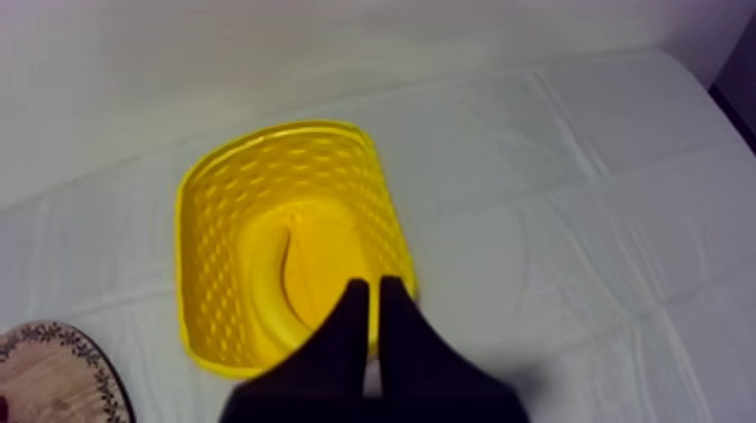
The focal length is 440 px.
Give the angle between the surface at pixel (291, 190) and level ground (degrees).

75 deg.

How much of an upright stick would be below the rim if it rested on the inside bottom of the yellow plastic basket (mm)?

105 millimeters.

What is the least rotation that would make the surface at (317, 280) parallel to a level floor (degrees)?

1 deg.

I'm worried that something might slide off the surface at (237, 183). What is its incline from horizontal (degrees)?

85 deg.

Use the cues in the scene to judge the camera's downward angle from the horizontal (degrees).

59 deg.

